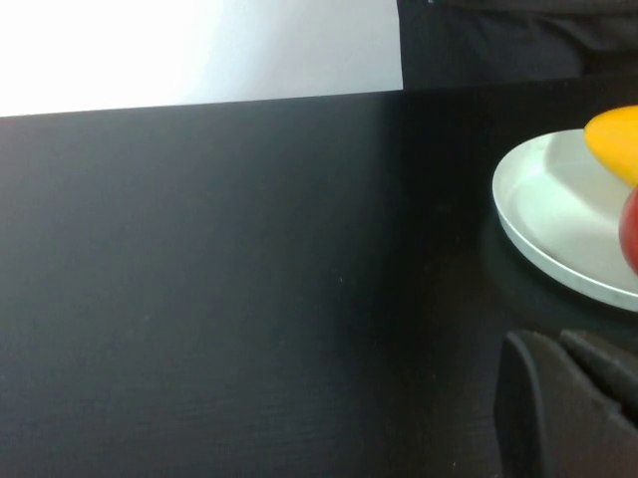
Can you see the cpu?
no

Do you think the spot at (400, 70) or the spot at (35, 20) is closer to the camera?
the spot at (35, 20)

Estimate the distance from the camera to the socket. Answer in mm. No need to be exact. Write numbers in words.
no socket visible

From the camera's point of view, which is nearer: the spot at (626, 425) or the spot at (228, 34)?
the spot at (626, 425)

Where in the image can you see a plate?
(559, 209)

